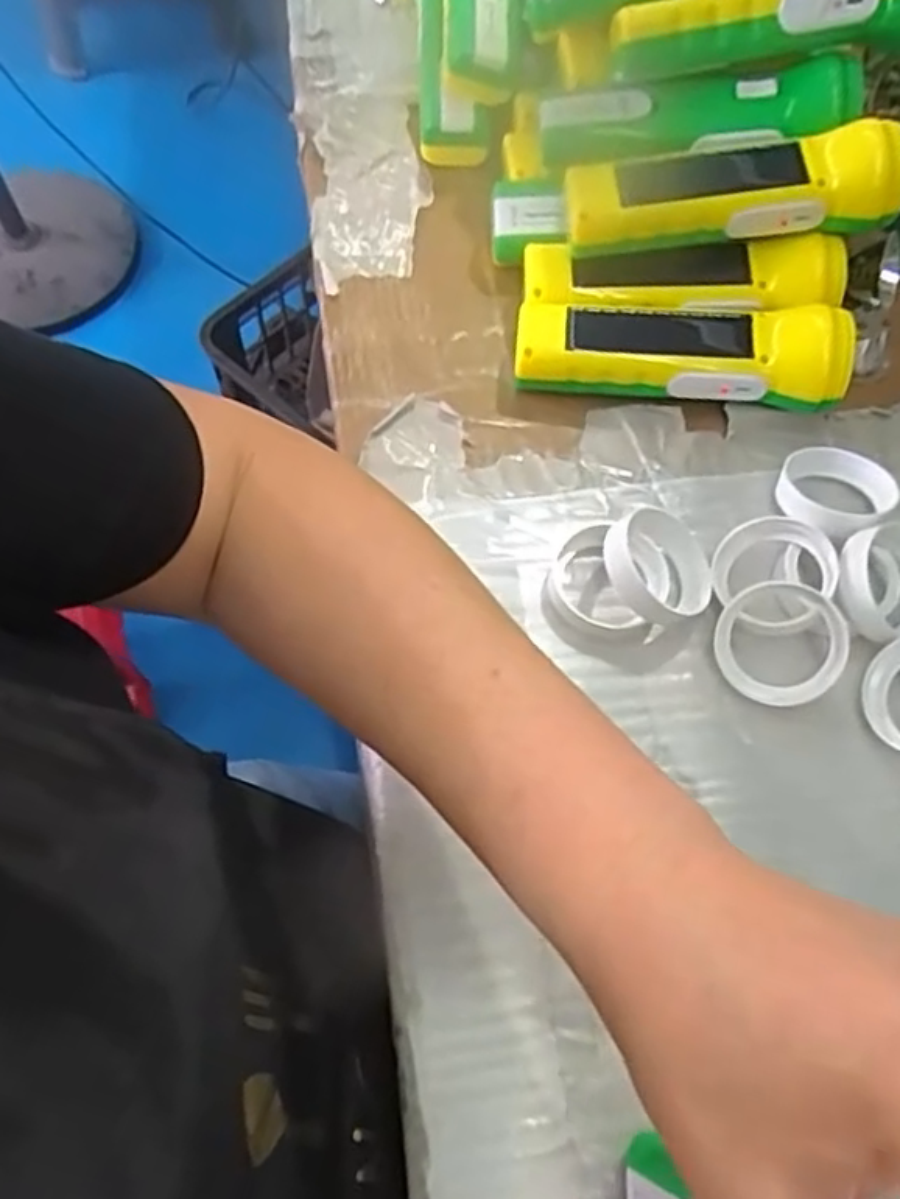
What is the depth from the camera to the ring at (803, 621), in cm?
38.8
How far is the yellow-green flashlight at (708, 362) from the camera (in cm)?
45.3
